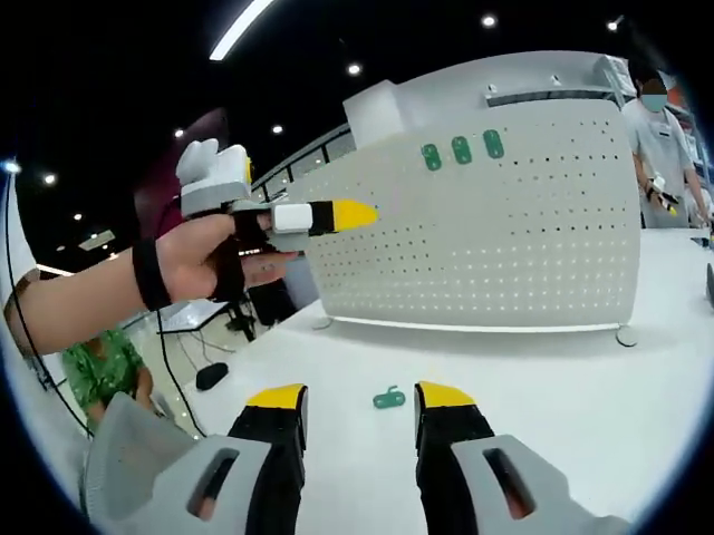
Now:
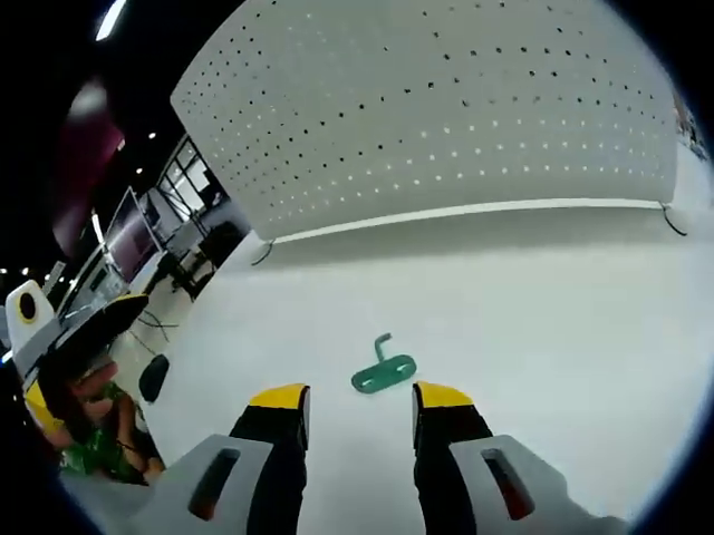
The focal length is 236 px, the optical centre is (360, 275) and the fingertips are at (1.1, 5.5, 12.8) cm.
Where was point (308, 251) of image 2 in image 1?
[359, 332]
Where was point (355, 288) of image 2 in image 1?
[384, 361]
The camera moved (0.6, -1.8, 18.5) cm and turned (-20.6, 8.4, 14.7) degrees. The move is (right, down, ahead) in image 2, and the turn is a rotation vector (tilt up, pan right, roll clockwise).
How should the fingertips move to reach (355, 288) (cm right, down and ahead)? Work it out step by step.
Same point in image 1: (384, 361)
Lens distortion: too large to triangulate
Depth by eye ≈ 24.3 cm
Right of the camera = (x − centre x) × depth / focal length = (355 − 360) × 24.3 / 236 = -0.5 cm
Down from the camera = (y − centre y) × depth / focal length = (288 − 275) × 24.3 / 236 = 1.3 cm
From the fingertips = (right, down, depth) − fingertips = (-0.5, 1.3, 24.3) − (1.1, 5.5, 12.8) = (-1.6, -4.2, 11.5) cm
Would closing now pinch that exact spot? no
